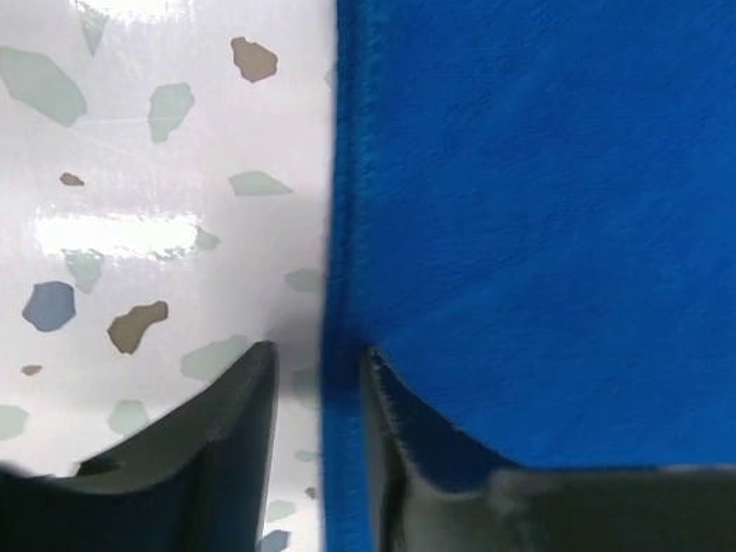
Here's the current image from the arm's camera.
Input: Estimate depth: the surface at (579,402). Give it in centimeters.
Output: Roughly 16.9 centimeters from the viewpoint.
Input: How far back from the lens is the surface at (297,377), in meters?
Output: Looks like 0.157 meters.
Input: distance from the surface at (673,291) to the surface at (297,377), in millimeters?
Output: My estimate is 110 millimeters.
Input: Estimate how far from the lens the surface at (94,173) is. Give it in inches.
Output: It's roughly 5.0 inches from the lens.
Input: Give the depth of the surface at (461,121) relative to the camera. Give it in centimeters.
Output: Roughly 13.2 centimeters.
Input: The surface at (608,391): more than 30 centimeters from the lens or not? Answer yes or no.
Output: No
